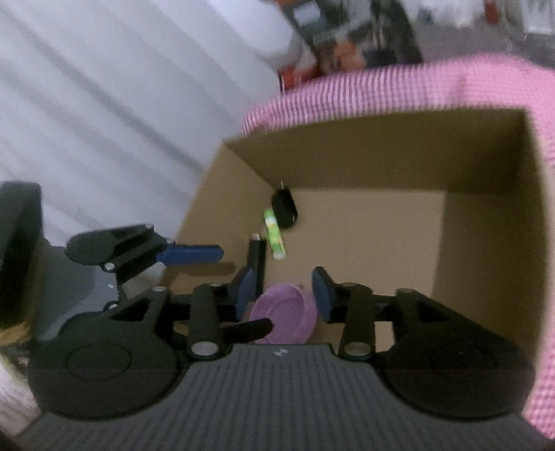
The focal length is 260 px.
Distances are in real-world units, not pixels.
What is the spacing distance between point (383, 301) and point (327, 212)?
0.23 metres

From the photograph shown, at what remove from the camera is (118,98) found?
36.51 inches

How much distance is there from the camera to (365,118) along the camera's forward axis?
19.3 cm

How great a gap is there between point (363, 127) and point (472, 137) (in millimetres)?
95

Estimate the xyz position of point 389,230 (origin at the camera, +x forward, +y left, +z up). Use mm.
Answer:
(258, -114, -19)

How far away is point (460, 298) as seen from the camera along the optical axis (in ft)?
0.60

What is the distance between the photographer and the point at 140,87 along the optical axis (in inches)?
39.07

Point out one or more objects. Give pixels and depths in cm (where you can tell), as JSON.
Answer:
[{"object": "black stick", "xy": [257, 257], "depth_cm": 31.8}, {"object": "bowl", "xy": [284, 317]}]

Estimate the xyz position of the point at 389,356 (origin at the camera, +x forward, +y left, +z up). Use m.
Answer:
(0.051, -0.026, -0.034)

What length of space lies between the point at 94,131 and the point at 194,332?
1.21 metres

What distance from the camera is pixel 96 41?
0.75 metres

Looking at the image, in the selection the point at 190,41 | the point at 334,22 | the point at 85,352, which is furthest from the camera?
the point at 190,41

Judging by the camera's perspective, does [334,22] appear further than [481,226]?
Yes

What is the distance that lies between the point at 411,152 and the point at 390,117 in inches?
1.70

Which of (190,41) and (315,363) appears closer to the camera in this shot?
(315,363)

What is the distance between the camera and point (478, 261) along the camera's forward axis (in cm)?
18.8

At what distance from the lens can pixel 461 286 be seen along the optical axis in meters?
0.19

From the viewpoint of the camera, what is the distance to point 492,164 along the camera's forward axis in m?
0.17
